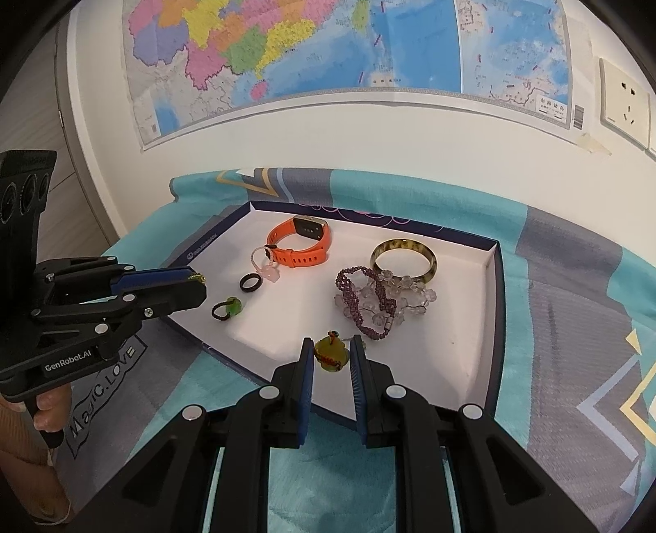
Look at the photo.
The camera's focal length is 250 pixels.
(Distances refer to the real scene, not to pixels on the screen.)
dist pixel (430, 249) to pixel (348, 95)? Somewhere around 21.2 centimetres.
Could you estimate how far pixel (320, 251) is from the camera? Roughly 23.1 centimetres from the viewpoint.
What's the z-distance of pixel (151, 231) from the camera? 37.7 centimetres, roughly.
Not the pixel distance, the real one: how far is pixel (151, 231) from pixel (165, 308)? The distance is about 37.6 centimetres.
Pixel (348, 95) or pixel (500, 256), farther from camera? The farther one is pixel (348, 95).
camera to pixel (440, 383) distance pls 14.5 centimetres.
distance from pixel (320, 251) to pixel (440, 383)? I'd say 15.1 centimetres.
Determine whether pixel (430, 249) or pixel (165, 308) is closer to the camera. Going with pixel (165, 308).
